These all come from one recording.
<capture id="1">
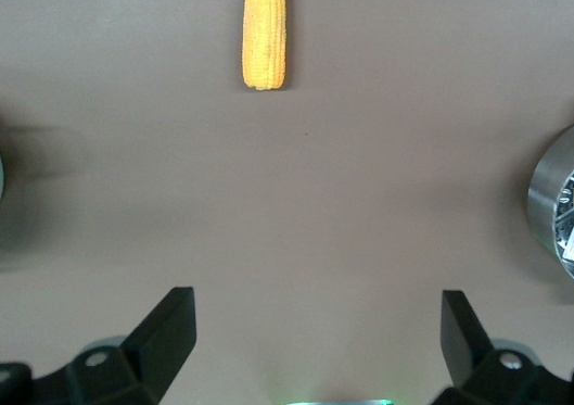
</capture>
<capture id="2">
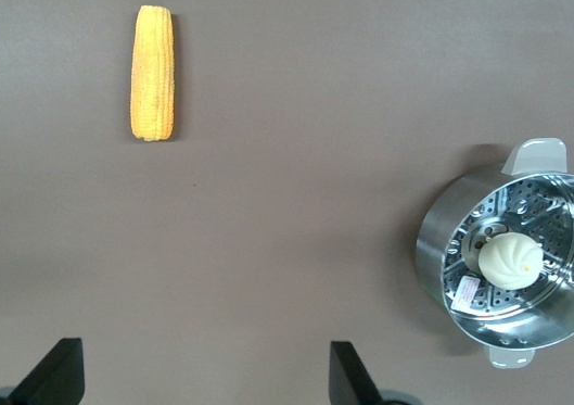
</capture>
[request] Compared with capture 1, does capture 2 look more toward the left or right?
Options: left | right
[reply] right
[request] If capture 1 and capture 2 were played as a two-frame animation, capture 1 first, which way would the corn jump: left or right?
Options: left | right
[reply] left
